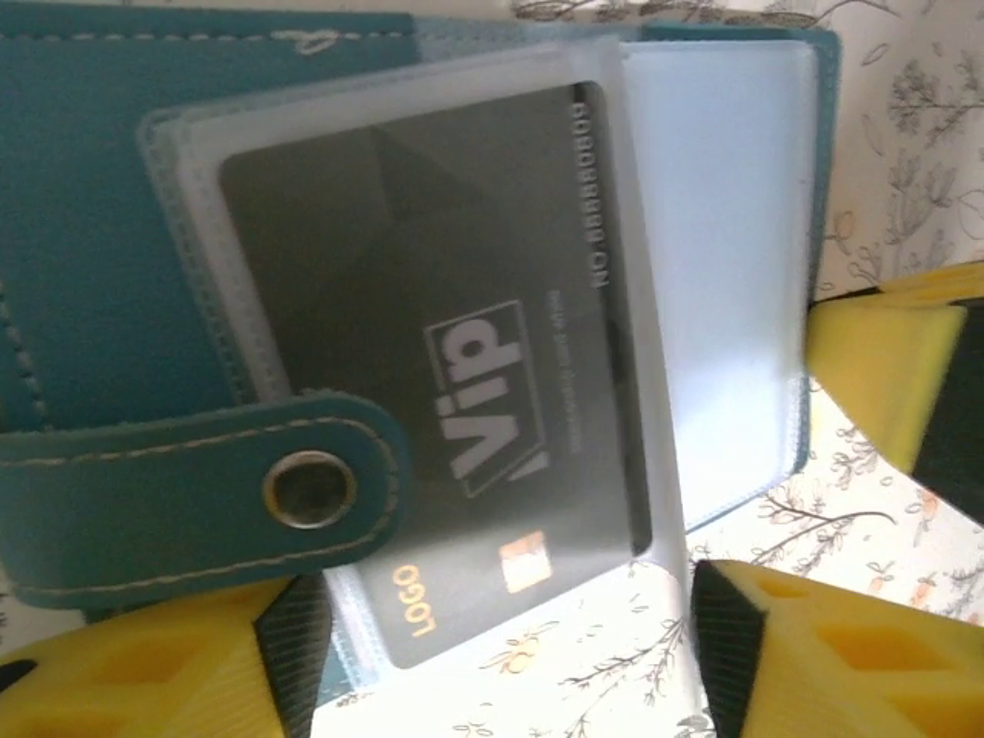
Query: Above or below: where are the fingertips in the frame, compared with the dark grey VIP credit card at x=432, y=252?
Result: The fingertips appear below the dark grey VIP credit card at x=432, y=252 in the frame.
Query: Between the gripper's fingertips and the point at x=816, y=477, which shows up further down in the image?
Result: The gripper's fingertips are further down in the image.
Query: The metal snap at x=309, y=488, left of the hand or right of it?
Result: For the metal snap at x=309, y=488, it's left.
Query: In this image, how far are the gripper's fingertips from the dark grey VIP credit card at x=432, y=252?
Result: Distance is 5.3 centimeters.
